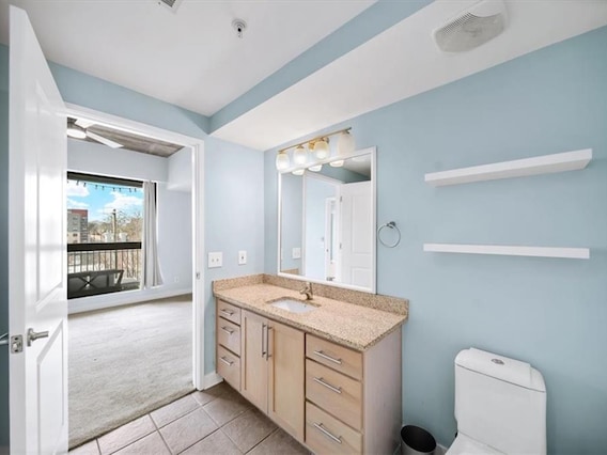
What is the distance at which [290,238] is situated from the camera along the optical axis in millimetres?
2504

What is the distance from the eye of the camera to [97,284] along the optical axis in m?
4.62

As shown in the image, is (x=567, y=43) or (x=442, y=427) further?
(x=442, y=427)

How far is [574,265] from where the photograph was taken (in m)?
1.13

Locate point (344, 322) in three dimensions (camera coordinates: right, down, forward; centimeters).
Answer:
(25, 58, 153)

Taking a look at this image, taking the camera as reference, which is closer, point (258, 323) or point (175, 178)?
point (258, 323)

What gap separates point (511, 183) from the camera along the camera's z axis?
4.22 feet

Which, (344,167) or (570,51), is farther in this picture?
(344,167)

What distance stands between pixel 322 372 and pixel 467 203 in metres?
1.28

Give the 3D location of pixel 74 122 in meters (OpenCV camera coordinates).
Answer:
(-2.93, -1.34, 3.22)

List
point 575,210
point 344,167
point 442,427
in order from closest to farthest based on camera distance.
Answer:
point 575,210, point 442,427, point 344,167

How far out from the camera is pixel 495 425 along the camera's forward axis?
1150 millimetres

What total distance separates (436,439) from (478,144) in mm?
1776

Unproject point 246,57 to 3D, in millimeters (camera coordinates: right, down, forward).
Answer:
(-357, -1065, 1563)

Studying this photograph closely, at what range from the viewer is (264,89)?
1.76 m

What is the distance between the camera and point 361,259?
1906 millimetres

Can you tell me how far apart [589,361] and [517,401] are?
362 millimetres

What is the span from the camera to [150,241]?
5.29 meters

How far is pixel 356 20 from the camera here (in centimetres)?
123

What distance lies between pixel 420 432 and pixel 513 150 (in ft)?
5.68

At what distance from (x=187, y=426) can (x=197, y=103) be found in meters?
2.51

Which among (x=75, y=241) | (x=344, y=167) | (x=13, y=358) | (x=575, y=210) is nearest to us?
(x=13, y=358)

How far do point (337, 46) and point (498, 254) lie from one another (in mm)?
1376
